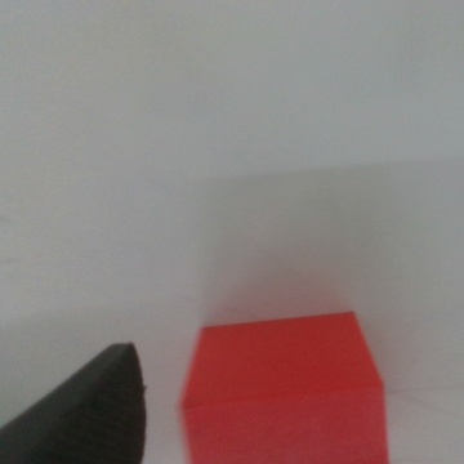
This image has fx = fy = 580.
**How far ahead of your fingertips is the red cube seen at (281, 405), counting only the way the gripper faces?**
0.018 m

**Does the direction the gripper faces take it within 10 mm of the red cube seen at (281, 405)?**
no

